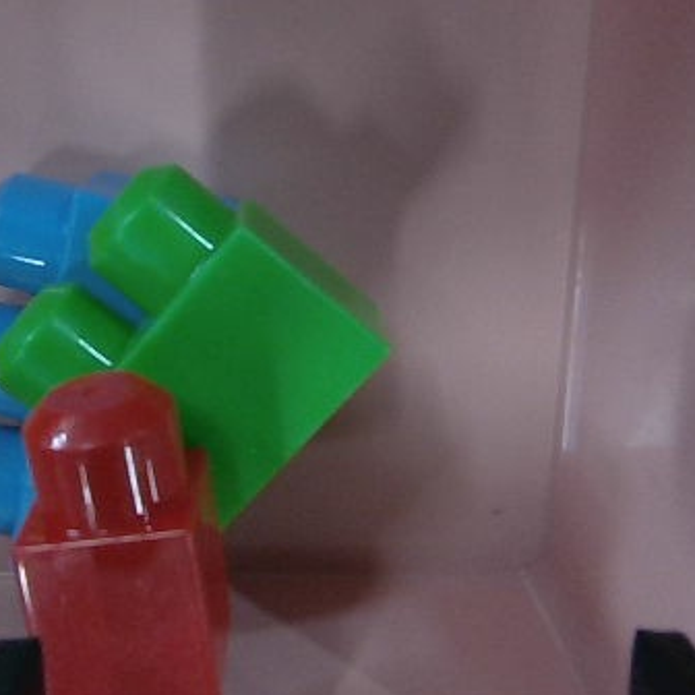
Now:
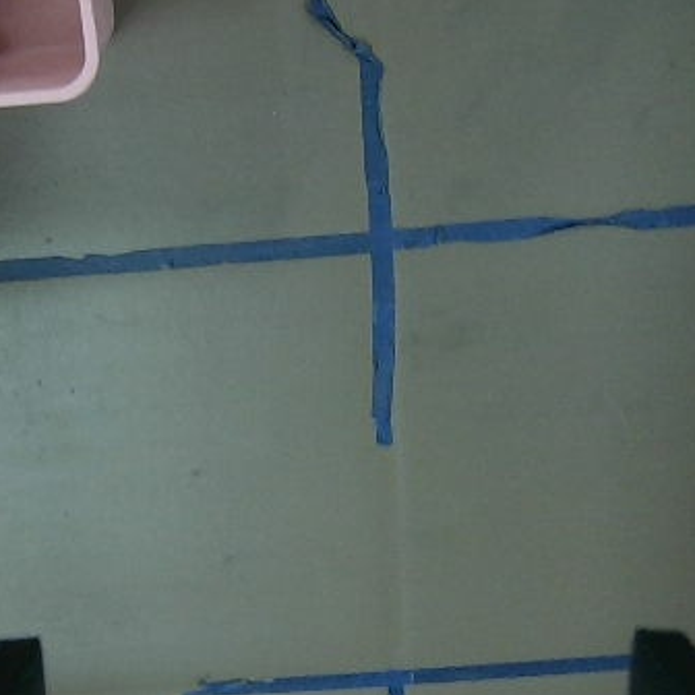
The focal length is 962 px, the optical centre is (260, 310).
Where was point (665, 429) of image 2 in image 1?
out of view
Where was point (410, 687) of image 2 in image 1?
out of view
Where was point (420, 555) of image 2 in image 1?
out of view
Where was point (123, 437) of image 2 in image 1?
out of view
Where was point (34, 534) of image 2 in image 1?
out of view
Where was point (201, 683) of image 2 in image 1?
out of view
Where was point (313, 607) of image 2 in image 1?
out of view
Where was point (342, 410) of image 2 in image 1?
out of view
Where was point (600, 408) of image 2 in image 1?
out of view
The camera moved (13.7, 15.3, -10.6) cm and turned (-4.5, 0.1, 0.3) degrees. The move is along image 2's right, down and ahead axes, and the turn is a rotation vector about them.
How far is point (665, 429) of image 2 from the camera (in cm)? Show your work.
In image 1: out of view, so can't triangulate
Estimated depth ≈ 45.8 cm
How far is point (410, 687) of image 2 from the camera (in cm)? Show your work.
In image 1: out of view, so can't triangulate
Estimated depth ≈ 50.9 cm
